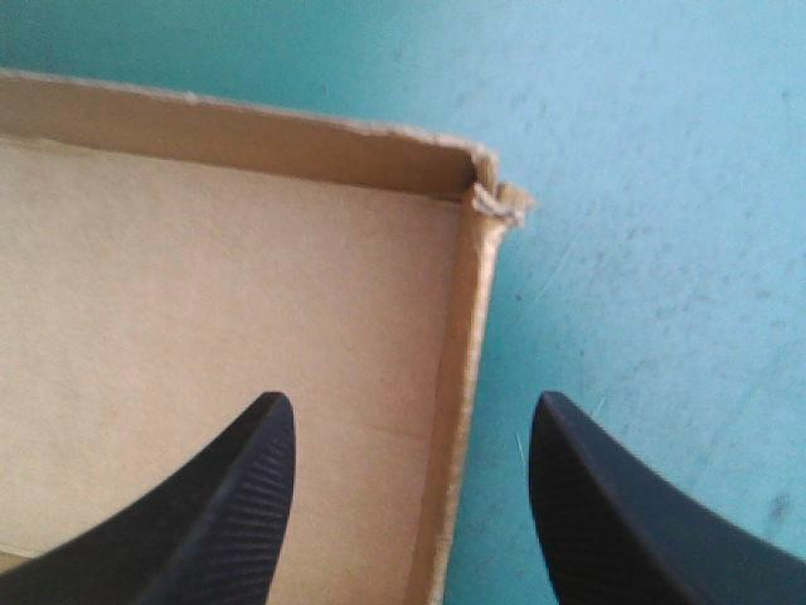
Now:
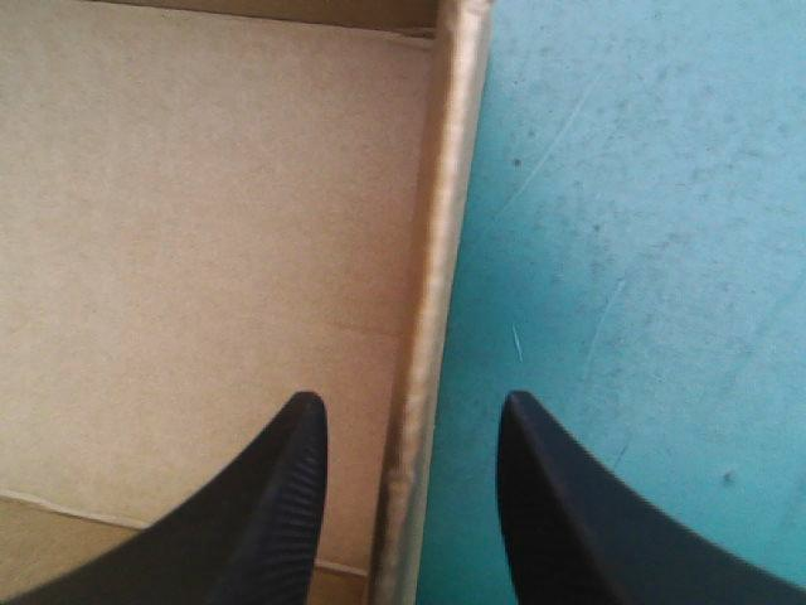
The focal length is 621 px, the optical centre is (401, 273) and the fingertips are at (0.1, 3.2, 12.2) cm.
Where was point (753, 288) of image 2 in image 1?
[707, 406]
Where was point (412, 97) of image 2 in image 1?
[438, 245]
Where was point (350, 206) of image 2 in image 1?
[386, 328]
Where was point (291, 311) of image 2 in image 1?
[335, 414]
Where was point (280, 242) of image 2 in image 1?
[328, 357]
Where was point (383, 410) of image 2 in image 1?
[410, 501]
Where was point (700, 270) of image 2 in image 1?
[665, 391]
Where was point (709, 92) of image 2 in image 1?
[668, 248]
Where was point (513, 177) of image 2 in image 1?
[515, 309]
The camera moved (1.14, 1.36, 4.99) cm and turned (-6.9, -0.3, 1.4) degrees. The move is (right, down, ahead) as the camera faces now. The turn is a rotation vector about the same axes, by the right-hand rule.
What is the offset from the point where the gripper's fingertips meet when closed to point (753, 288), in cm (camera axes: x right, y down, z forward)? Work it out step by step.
Match in image 1: (707, 406)
Lens distortion: small
Corrected for the turn = (707, 406) rotated by (6.9, 0.3, -1.4) degrees = (708, 322)
Shift in x = 708 - 753 = -45 px
Pixels from centre = 708 - 401 = 307 px
Depth = (focal length · move right - pixels from centre · move ahead) / shift = (621 · 1.14 - 307 · 4.99) / (-45) = (707.94 - 1531.93) / (-45) = -823.99 / (-45) = 18.3 cm
Right of the camera = (x - centre x) · depth / focal length = (753 - 401) · 18.3 / 621 = 10.4 cm
Down from the camera = (y - centre y) · depth / focal length = (288 - 273) · 18.3 / 621 = 0.4 cm
From the fingertips = (right, down, depth) - fingertips = (10.4, 0.4, 18.3) - (0.1, 3.2, 12.2) = (10.3, -2.8, 6.1) cm
If I closed now, would that point be between the fingertips? no
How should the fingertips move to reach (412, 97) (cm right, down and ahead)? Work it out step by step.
Match in image 1: (438, 245)
Lens distortion: small
Corrected for the turn = (438, 245) rotated by (6.9, 0.3, -1.4) degrees = (440, 168)
Shift in y = 168 - 97 = 71 px
Pixels from centre = 168 - 273 = -105 px
Depth = (focal length · move down - pixels from centre · move ahead) / shift = (621 · 1.36 - (-105) · 4.99) / 71 = (844.56 - (-523.95)) / 71 = 1368.51 / 71 = 19.3 cm
Right of the camera = (x - centre x) · depth / focal length = (412 - 401) · 19.3 / 621 = 0.3 cm
Down from the camera = (y - centre y) · depth / focal length = (97 - 273) · 19.3 / 621 = -5.5 cm
From the fingertips = (right, down, depth) - fingertips = (0.3, -5.5, 19.3) - (0.1, 3.2, 12.2) = (0.2, -8.7, 7.1) cm
If I closed now, would that point be between the fingertips? no
